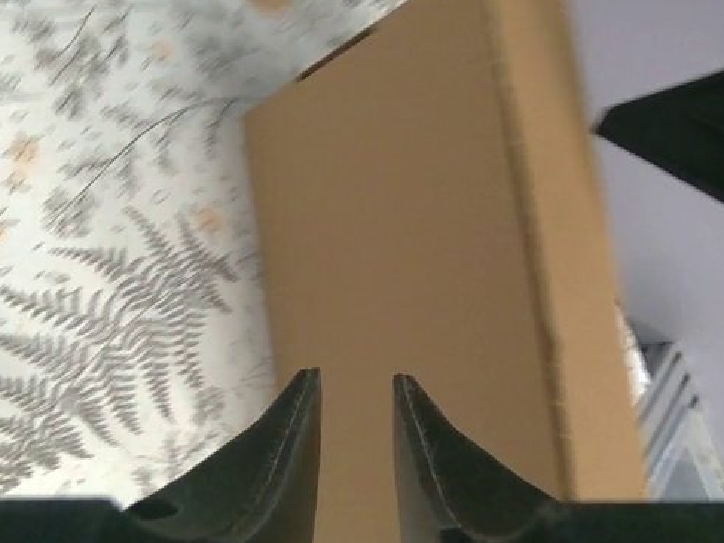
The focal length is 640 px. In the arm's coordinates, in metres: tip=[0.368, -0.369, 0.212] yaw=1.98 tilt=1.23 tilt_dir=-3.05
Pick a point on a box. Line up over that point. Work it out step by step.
Box: pixel (437, 267)
Going straight down, the gripper lands at: (75, 417)
Gap right in the picture ≈ 0.098 m
Gap up in the picture ≈ 0.062 m
Picture right, in the arm's axes = (cos(yaw), sin(yaw)) = (cos(1.98), sin(1.98)) = (-0.398, 0.917)
Picture up, in the arm's axes = (-sin(yaw), cos(yaw)) = (-0.917, -0.398)
Move = gap right × picture right + gap up × picture up = 0.098 × (-0.398, 0.917) + 0.062 × (-0.917, -0.398) = (-0.096, 0.065) m
New position = tip + move = (0.368, -0.369) + (-0.096, 0.065) = (0.272, -0.304) m
Length of the move = √((-0.096)² + 0.065²) = 0.116 m
Lined up before moving (within 0.02 m)? 0.116 ≥ 0.02, so no
